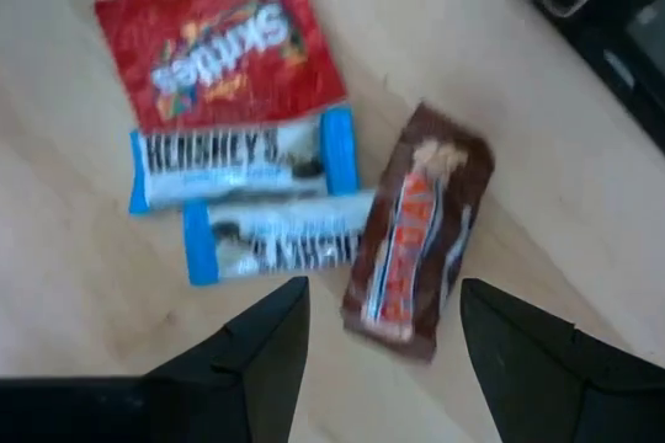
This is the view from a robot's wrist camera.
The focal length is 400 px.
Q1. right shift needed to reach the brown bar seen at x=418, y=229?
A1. Yes

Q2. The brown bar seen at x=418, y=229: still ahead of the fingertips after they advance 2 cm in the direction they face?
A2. Yes

